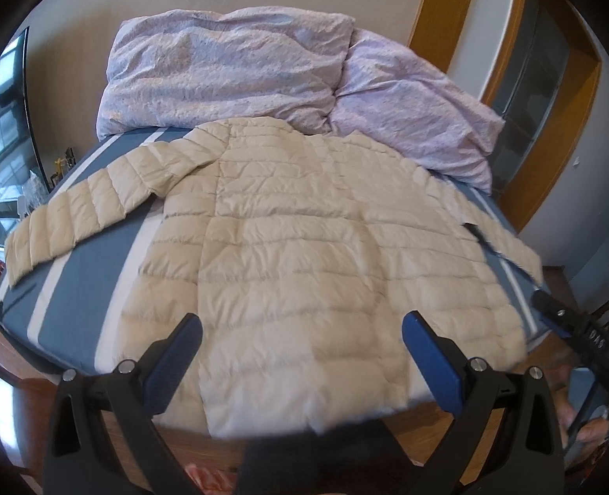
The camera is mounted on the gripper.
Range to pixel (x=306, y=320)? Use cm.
19.8 centimeters

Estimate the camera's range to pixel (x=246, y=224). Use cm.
27.8 centimeters

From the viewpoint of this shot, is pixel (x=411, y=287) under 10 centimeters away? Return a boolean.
false

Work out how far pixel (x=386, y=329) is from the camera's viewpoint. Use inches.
8.9 inches

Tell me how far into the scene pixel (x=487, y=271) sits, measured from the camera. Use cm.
32.5 centimeters

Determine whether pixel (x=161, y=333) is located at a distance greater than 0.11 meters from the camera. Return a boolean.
true

